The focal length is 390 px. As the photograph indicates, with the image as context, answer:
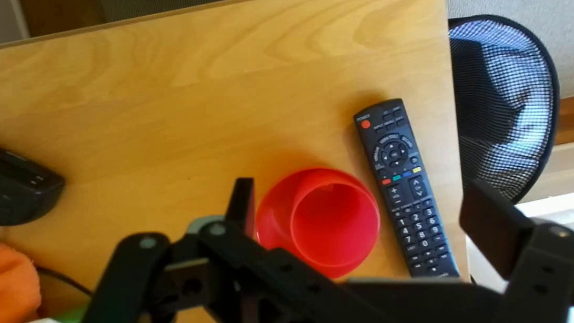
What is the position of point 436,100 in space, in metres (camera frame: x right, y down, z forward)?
(0.153, -0.063, 0.393)

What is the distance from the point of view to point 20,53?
0.370 meters

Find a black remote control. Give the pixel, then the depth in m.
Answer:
(403, 187), 0.388 m

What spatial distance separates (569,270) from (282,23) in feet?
1.077

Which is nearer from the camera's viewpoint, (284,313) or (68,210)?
(284,313)

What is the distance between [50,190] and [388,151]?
0.333 m

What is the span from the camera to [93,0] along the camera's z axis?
43.54 inches

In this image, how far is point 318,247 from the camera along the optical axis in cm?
35.5

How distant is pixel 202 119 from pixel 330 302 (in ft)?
1.094

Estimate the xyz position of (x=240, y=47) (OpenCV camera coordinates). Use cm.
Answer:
(-4.5, -11.2, 37.4)

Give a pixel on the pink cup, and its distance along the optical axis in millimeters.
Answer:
(336, 224), 369 millimeters

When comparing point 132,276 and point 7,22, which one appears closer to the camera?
point 132,276

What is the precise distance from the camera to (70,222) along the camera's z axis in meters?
0.415

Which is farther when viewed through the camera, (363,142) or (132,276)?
(363,142)

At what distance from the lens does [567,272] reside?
9.1cm

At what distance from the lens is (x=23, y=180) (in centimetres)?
36.8

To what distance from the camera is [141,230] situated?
0.419m

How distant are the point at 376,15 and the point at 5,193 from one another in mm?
390

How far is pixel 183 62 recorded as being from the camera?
0.376 meters

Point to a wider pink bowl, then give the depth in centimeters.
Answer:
[273, 220], 36.6 centimeters

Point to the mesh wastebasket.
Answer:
[478, 140]
